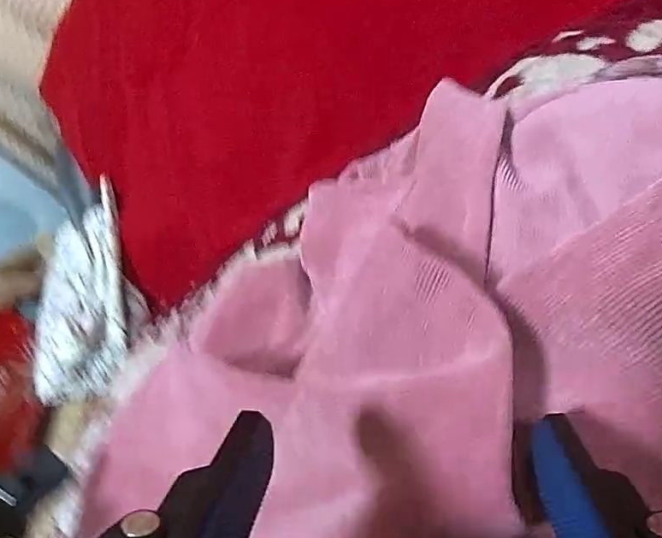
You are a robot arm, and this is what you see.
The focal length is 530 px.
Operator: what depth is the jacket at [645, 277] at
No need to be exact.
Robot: About 11 centimetres
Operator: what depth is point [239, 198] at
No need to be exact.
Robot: About 62 centimetres
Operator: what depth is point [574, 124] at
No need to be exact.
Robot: About 18 centimetres
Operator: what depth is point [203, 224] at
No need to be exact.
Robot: About 68 centimetres
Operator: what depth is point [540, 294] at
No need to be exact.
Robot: About 14 centimetres
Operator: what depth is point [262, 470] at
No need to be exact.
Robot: About 11 centimetres
